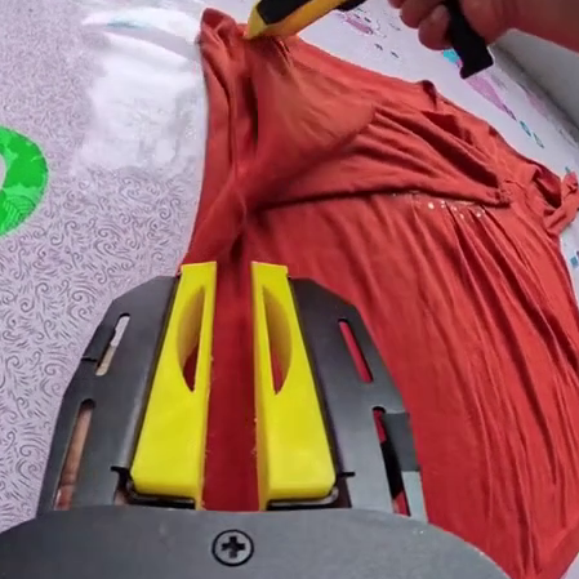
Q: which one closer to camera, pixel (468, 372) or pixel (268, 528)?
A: pixel (268, 528)
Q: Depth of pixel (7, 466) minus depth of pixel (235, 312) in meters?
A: -0.083
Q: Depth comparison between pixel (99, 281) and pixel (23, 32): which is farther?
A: pixel (23, 32)
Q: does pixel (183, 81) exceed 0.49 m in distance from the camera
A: No.
